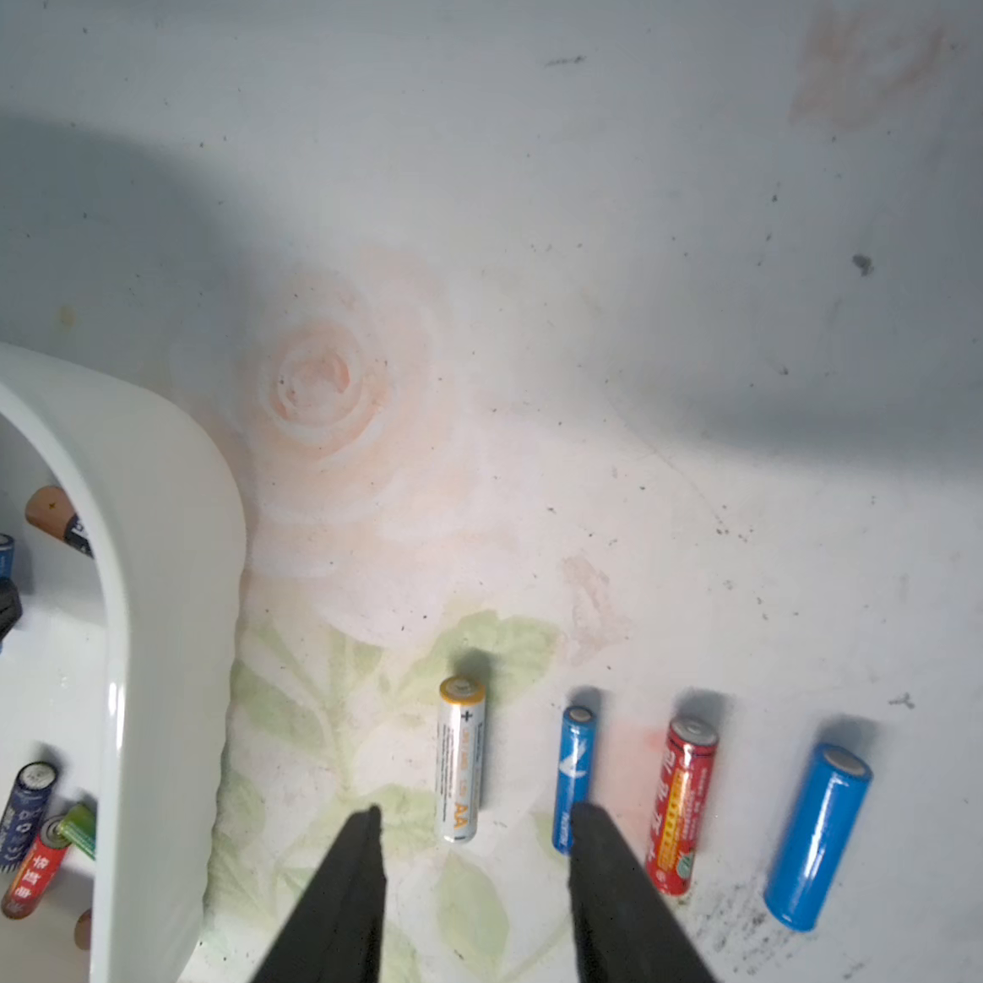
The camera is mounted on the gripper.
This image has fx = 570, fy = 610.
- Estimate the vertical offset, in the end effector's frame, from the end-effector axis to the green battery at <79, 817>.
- 11.4 cm down
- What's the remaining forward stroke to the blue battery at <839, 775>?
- 4.3 cm
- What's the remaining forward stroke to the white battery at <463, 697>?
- 6.7 cm
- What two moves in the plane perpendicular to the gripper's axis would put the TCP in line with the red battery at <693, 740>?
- 6.5 cm right, then 4.0 cm down
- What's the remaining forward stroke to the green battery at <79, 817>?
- 8.4 cm
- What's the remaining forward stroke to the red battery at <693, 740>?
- 5.4 cm
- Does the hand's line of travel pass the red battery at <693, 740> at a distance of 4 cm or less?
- no
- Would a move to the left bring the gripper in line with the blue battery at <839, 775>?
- no
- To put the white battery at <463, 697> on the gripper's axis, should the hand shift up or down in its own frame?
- down
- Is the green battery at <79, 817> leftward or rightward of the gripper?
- left
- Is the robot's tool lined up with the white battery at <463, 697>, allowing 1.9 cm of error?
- no
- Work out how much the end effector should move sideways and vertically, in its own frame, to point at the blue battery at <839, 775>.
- 10.0 cm right, then 4.0 cm down
